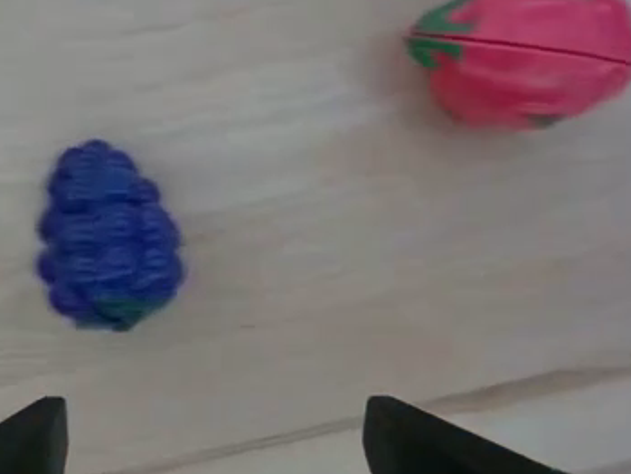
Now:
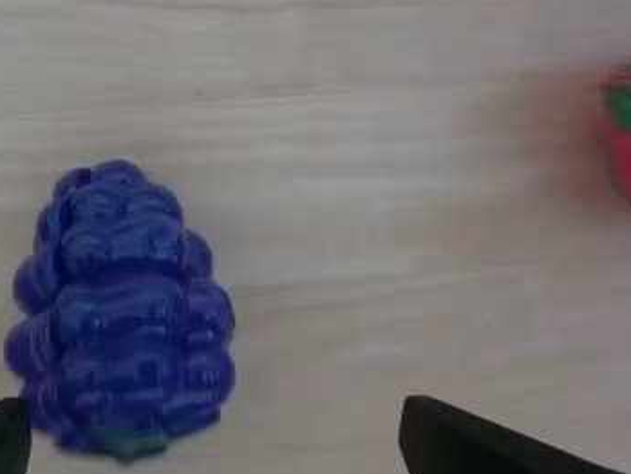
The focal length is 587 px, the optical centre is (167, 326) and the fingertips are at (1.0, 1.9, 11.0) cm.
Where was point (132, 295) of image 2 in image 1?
[107, 217]
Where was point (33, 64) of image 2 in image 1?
[34, 85]
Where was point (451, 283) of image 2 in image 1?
[342, 192]
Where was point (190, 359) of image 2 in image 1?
[147, 251]
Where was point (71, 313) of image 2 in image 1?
[71, 232]
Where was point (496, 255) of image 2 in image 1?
[372, 169]
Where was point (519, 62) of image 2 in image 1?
[362, 32]
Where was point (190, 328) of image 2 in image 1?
[145, 232]
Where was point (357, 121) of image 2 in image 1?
[255, 88]
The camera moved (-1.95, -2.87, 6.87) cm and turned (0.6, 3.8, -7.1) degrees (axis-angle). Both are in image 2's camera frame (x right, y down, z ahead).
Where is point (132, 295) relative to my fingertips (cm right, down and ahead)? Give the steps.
Same point in image 1: (107, 217)
Lens distortion: small
Without the rotation = (107, 217) rotated by (-0.6, -3.8, 7.1) degrees = (81, 213)
Shift in y = 213 − 295 = -82 px
Pixels from centre = 213 − 326 = -113 px
Depth = (focal length × move down − pixels from centre × move ahead) ÷ shift = (587 × (-2.87) − (-113) × 6.87) ÷ (-82) = (-1684.69 − (-776.31)) ÷ (-82) = -908.38 ÷ (-82) = 11.1 cm
Right of the camera = (x − centre x) × depth ÷ focal length = (132 − 167) × 11.1 ÷ 587 = -0.7 cm
Down from the camera = (y − centre y) × depth ÷ focal length = (295 − 326) × 11.1 ÷ 587 = -0.6 cm
From the fingertips = (right, down, depth) − fingertips = (-0.7, -0.6, 11.1) − (1.0, 1.9, 11.0) = (-1.7, -2.5, 0.1) cm
If I closed now, would that point be between the fingertips? no
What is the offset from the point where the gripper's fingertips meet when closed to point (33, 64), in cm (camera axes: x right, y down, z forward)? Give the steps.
Same point in image 1: (34, 85)
Lens distortion: small
Without the rotation = (34, 85) rotated by (-0.6, -3.8, 7.1) degrees = (24, 71)
Shift in x = 24 − 33 = -9 px, too small to triangulate
Depth by eye ≈ 13.5 cm
Right of the camera = (x − centre x) × depth ÷ focal length = (33 − 167) × 13.5 ÷ 587 = -3.1 cm
Down from the camera = (y − centre y) × depth ÷ focal length = (64 − 326) × 13.5 ÷ 587 = -6.0 cm
From the fingertips = (right, down, depth) − fingertips = (-3.1, -6.0, 13.5) − (1.0, 1.9, 11.0) = (-4.1, -7.9, 2.5) cm
If I closed now, would that point be between the fingertips? no
